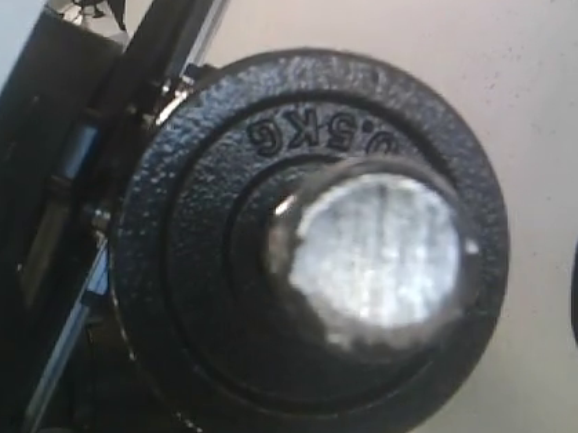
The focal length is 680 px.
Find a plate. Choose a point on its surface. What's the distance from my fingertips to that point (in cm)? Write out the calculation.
Where the fingertips would meet: pixel (287, 322), depth ≈ 12.0 cm
Plate: pixel (211, 218), depth ≈ 10.3 cm
Ahead = object depth - fingertip depth = 10.3 - 12.0 = -1.7 cm
Right of the fingertips ≈ -1.2 cm
Down from the fingertips ≈ -2.0 cm
Straight-line distance = sqrt(ahead^2 + right^2 + down^2) = sqrt((-1.7)^2 + (-1.2)^2 + (-2.0)^2) = 2.9 cm
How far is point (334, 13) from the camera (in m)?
0.353
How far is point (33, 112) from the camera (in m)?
0.170
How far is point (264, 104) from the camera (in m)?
0.104
